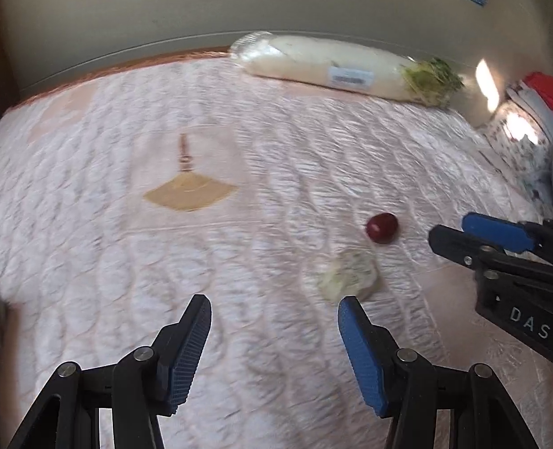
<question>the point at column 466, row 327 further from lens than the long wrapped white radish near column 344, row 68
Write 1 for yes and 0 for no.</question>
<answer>0</answer>
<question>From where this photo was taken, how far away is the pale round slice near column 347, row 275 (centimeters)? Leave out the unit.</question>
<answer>17.6</answer>
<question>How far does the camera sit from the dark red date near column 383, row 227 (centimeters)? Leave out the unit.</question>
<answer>18.5</answer>
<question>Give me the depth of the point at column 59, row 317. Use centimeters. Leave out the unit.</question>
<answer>13.6</answer>
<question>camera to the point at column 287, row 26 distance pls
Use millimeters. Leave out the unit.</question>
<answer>553</answer>
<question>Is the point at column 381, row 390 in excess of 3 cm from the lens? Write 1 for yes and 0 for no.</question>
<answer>1</answer>
